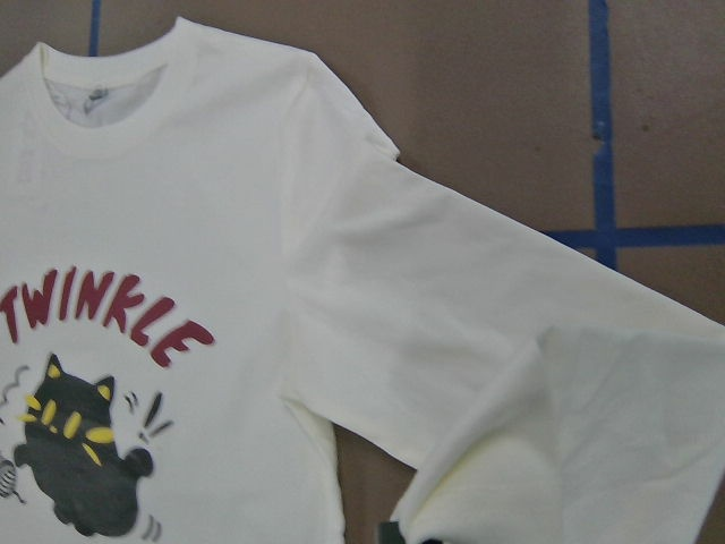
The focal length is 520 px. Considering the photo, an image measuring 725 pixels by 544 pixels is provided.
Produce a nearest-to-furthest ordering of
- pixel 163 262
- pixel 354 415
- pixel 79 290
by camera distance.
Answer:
pixel 354 415, pixel 163 262, pixel 79 290

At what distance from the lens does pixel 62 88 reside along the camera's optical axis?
46.4cm

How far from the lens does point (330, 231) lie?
0.34m

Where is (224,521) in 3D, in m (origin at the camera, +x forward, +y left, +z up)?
(0.350, 0.093, -0.168)

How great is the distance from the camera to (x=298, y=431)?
0.33 m

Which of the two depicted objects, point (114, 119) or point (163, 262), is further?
point (114, 119)

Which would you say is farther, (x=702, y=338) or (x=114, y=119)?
(x=114, y=119)

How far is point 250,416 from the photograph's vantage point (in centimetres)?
34.7

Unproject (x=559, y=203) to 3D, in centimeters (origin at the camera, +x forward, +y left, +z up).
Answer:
(29.1, -10.8, 3.7)

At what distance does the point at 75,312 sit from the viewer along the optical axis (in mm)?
425

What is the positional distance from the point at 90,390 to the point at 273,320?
0.17m

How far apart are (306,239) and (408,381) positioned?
115 mm

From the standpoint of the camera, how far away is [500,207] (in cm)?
30.3

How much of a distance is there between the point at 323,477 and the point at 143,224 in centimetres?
23.4

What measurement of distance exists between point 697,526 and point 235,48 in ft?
1.35

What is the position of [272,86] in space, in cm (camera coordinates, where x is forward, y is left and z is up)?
(37.6, 6.6, 13.2)

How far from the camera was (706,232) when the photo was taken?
0.859 feet

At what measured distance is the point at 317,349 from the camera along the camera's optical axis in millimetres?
339

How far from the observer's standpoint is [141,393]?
38.7 cm

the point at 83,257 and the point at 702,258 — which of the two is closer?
the point at 702,258

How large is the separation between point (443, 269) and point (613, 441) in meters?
0.13

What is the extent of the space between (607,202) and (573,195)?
1.8 cm

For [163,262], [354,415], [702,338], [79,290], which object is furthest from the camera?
[79,290]
